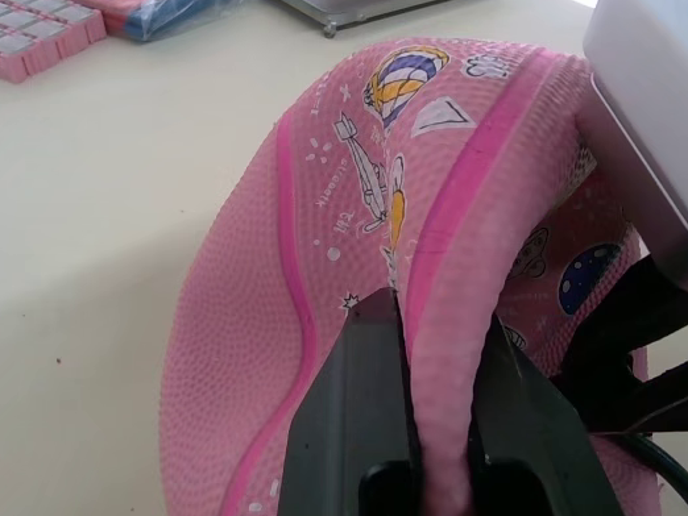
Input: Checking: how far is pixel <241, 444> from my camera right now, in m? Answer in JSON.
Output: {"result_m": 0.12}
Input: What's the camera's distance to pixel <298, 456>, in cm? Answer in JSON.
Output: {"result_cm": 6}
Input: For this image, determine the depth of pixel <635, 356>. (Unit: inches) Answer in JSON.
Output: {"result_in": 5}
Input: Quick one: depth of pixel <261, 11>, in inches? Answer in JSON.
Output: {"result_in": 19}
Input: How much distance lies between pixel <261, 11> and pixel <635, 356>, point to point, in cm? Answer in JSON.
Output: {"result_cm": 46}
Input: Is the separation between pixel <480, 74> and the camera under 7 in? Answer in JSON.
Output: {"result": true}
